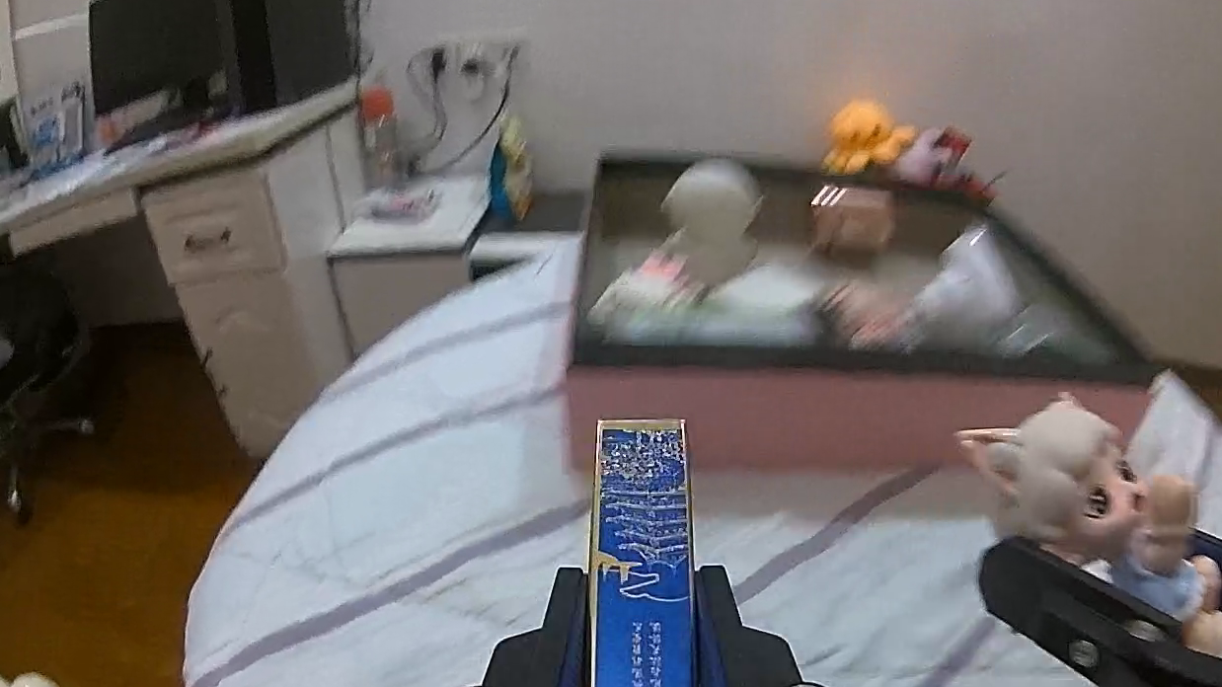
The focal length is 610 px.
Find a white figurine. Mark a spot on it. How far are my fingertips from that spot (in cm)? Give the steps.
Where the fingertips would meet: at (632, 588), depth ~ 13.1 cm
White figurine: at (710, 209), depth ~ 30.0 cm
Ahead = object depth - fingertip depth = 30.0 - 13.1 = 16.9 cm
Right of the fingertips ~ 4.0 cm
Down from the fingertips ~ -14.9 cm
Distance = sqrt(ahead**2 + right**2 + down**2) = sqrt(16.9**2 + 4.0**2 + (-14.9)**2) = 22.9 cm
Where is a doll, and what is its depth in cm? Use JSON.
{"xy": [1072, 495], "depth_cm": 9.5}
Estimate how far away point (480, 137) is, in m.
1.226
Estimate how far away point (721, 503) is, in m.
0.215
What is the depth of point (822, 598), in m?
0.183
